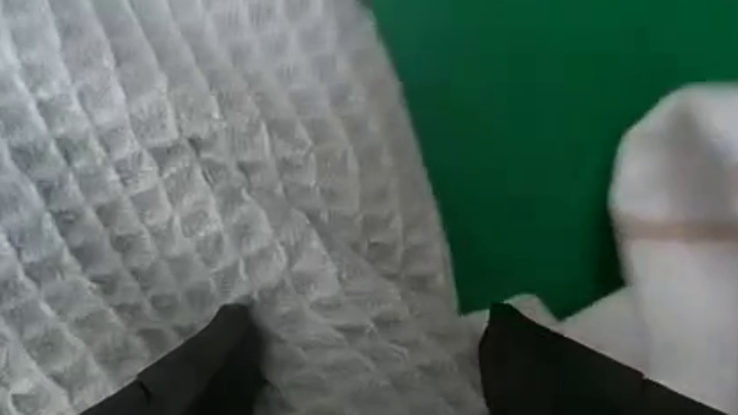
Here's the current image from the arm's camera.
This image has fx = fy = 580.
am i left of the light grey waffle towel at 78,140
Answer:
No
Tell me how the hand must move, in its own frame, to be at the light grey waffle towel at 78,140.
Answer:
5.3 cm to the left / 3.6 cm up / 0.8 cm forward
